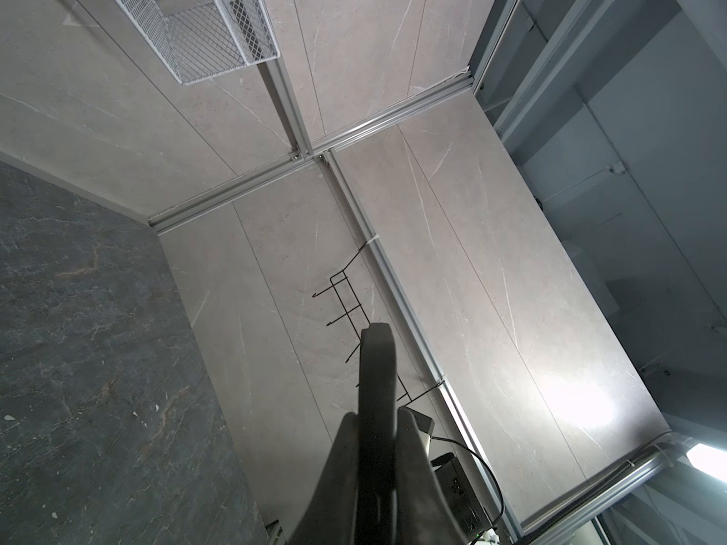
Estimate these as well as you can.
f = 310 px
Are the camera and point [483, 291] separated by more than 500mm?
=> yes
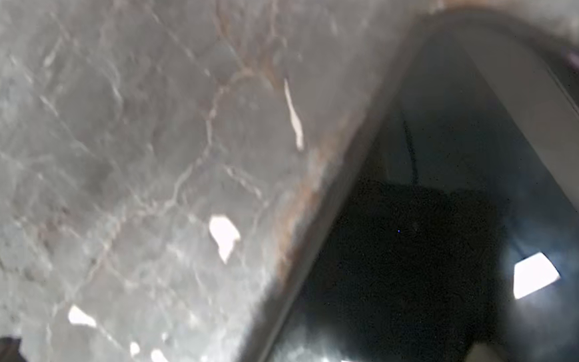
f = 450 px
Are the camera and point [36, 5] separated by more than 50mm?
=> yes
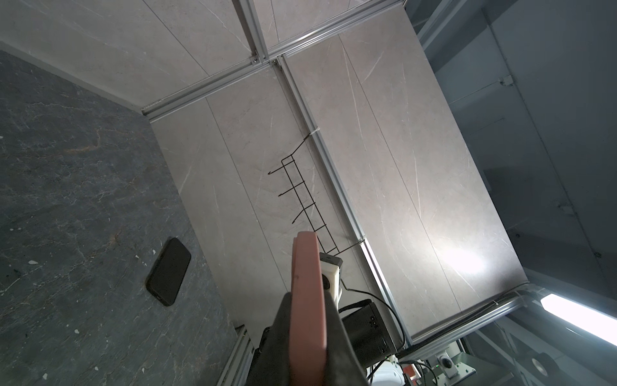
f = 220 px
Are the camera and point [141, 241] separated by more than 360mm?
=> yes
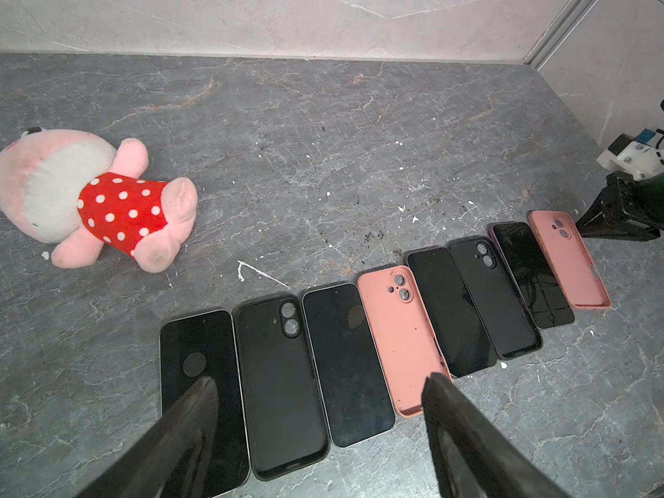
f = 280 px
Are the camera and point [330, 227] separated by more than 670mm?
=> no
